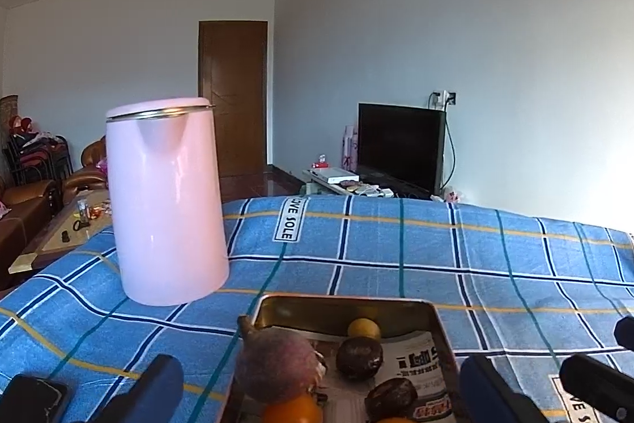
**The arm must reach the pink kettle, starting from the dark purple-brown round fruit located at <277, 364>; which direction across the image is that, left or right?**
Left.

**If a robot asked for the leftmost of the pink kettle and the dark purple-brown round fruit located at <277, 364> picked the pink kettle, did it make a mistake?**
No.

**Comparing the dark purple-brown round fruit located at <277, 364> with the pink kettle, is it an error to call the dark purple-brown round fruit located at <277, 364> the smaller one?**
No.

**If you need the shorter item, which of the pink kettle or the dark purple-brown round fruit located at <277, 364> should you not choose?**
The pink kettle.

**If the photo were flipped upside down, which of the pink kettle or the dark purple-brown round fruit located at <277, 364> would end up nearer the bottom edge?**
The pink kettle.

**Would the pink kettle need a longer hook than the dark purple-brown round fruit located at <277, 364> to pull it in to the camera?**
Yes.

